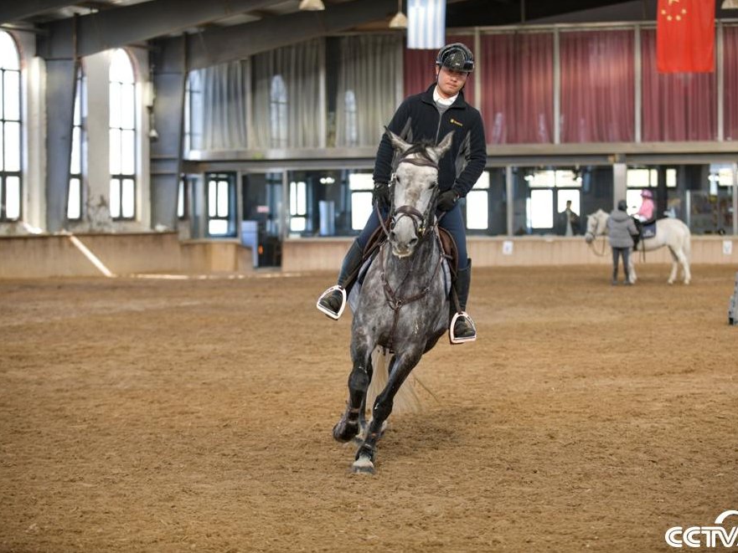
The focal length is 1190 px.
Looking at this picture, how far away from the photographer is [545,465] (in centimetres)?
787

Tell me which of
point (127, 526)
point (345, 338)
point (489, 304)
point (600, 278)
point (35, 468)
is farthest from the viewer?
point (600, 278)

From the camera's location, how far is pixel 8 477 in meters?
7.59

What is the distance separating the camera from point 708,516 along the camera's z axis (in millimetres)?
6370

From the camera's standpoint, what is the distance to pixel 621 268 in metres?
35.4

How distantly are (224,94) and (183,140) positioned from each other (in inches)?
114

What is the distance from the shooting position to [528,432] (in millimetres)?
9169

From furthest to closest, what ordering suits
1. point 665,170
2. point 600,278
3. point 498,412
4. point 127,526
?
point 665,170 → point 600,278 → point 498,412 → point 127,526

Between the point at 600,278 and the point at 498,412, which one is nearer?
the point at 498,412

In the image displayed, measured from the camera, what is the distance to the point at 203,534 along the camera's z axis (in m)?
6.12

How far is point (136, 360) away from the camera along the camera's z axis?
46.8 ft

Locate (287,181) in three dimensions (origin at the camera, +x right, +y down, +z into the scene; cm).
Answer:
(-272, -320, 4008)

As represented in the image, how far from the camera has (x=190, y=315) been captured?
20505 millimetres

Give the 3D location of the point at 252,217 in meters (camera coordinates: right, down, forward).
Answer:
(-4.00, -2.05, 41.13)

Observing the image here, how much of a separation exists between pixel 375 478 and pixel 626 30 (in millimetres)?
33854

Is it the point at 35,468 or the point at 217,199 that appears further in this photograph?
the point at 217,199

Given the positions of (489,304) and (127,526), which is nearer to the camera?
(127,526)

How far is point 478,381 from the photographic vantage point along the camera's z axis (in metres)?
12.3

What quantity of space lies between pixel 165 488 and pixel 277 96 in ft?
112

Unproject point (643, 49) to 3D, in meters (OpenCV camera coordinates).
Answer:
(8.98, -7.42, 38.89)

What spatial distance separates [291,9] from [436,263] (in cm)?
3079

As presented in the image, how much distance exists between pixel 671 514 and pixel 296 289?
2179 cm

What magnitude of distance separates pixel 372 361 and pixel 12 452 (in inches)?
104
